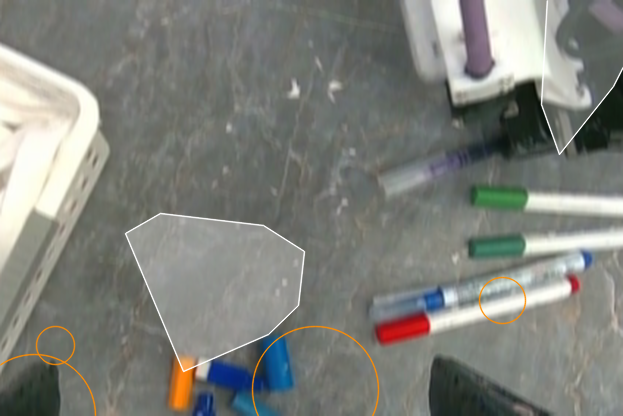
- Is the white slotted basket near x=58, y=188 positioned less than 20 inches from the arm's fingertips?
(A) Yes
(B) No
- A
